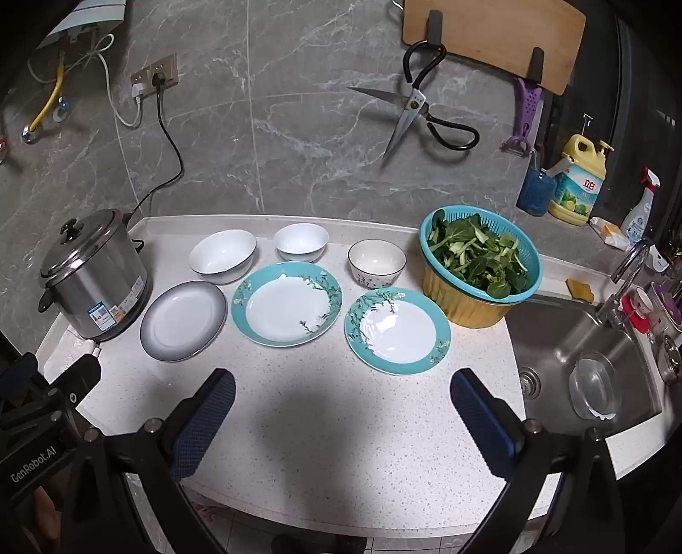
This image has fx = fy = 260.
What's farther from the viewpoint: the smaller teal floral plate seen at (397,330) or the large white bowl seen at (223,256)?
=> the large white bowl
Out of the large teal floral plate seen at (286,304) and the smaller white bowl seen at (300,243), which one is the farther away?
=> the smaller white bowl
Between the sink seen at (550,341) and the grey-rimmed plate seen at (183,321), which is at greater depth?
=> the sink
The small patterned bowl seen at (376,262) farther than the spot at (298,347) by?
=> 5.7 inches
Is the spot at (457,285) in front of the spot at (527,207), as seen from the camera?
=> yes
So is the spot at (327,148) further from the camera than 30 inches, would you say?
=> no
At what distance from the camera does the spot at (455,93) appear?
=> 14.2 inches
